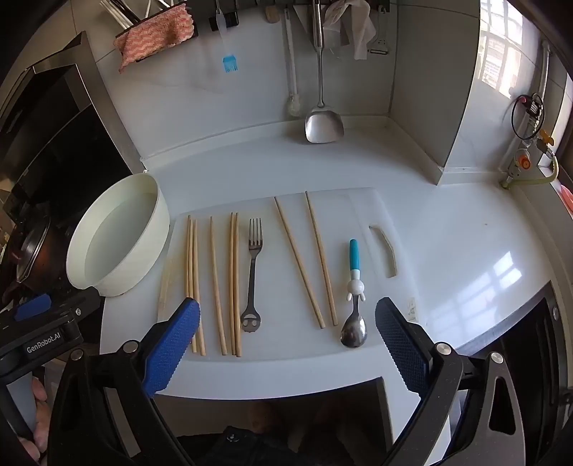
Which is farther from the spot the photo was taken from, the point at 145,276 or the point at 420,128?
The point at 420,128 is deeper.

Which is farther from the spot the photo was taken from, the point at 355,324 or the point at 292,55?
The point at 292,55 is deeper.

Which is farther from the spot the photo was taken from, the point at 268,75 or the bowl seen at 157,214?
The point at 268,75 is deeper.

Which is farther from the spot the photo was taken from, the point at 221,60 or the point at 288,136?
The point at 288,136 is deeper.

Find the distance between the bowl seen at 157,214 and the point at 355,324. I need it in cm.
Close to 36 centimetres.

